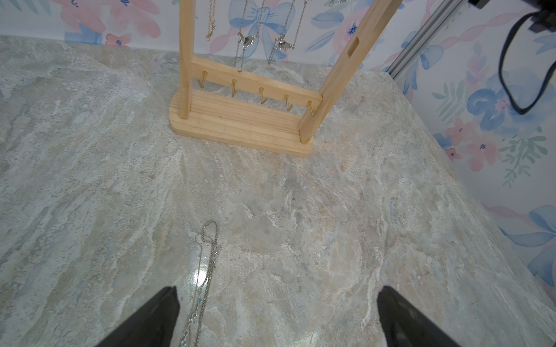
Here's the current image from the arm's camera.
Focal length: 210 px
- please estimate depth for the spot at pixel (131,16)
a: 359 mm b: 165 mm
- a
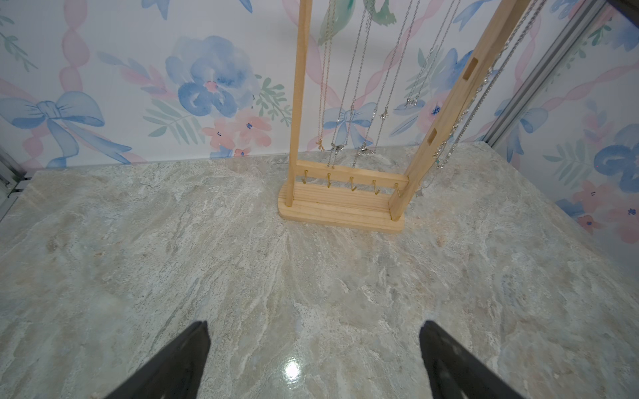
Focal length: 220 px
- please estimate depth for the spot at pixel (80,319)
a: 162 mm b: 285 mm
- b
